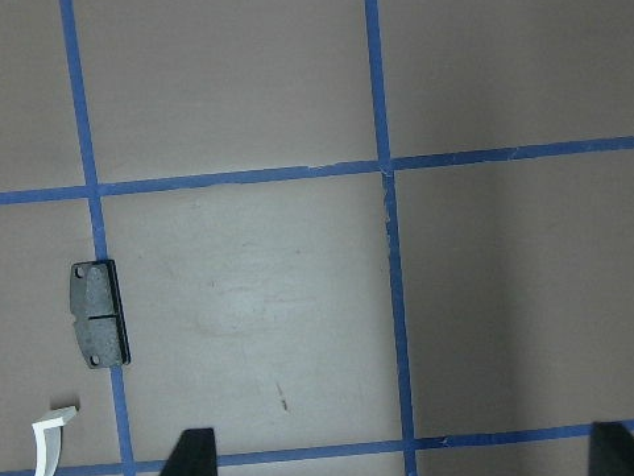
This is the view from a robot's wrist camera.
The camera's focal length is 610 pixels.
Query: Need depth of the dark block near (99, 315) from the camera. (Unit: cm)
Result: 51.5 cm, roughly.
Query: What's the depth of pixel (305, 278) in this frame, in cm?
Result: Maybe 50.9 cm.
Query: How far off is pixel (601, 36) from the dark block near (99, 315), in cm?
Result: The distance is about 46.5 cm.
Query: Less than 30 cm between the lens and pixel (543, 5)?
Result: No.
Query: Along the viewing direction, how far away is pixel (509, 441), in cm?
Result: I'd say 52.0 cm.
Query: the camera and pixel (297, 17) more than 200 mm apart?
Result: Yes.
